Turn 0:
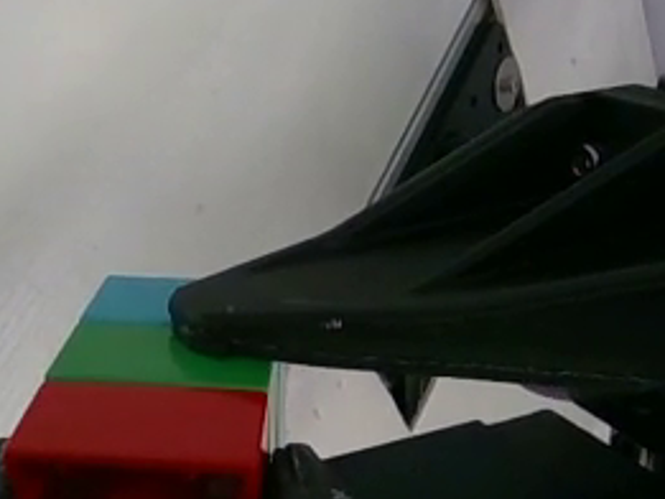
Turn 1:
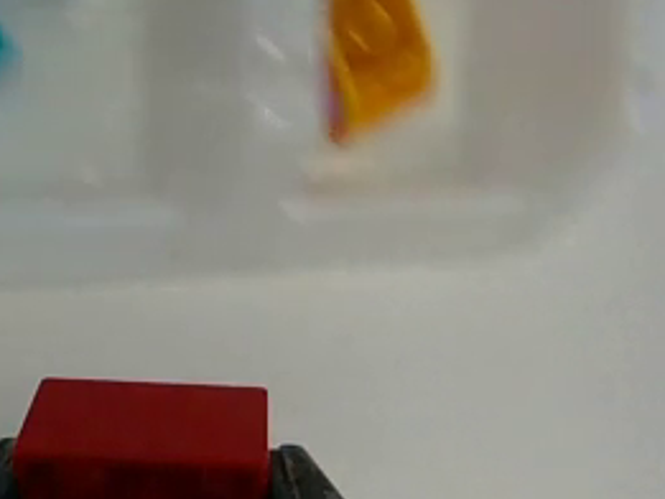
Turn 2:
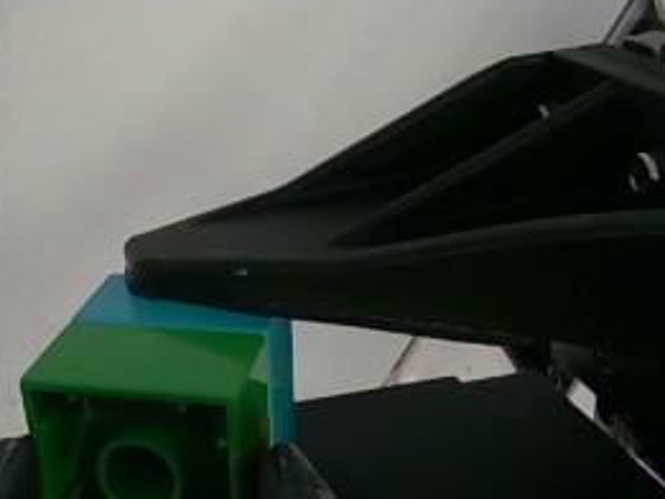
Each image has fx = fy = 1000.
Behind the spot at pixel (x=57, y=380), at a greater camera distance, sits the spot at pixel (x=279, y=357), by 0.022m.
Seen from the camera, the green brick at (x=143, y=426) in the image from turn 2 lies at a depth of 0.137m.
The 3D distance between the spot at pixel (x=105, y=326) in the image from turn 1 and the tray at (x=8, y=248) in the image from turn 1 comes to 0.063m.
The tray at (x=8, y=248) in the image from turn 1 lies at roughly 0.263m from the camera.
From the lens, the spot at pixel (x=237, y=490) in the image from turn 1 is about 0.122m away.
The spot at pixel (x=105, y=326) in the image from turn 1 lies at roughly 0.318m from the camera.
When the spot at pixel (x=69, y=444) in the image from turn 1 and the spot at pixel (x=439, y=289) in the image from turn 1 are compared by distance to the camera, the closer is the spot at pixel (x=69, y=444) in the image from turn 1.
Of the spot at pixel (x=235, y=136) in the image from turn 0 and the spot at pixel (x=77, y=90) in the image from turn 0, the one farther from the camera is the spot at pixel (x=235, y=136) in the image from turn 0.
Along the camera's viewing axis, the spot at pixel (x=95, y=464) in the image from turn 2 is 0.135m out.
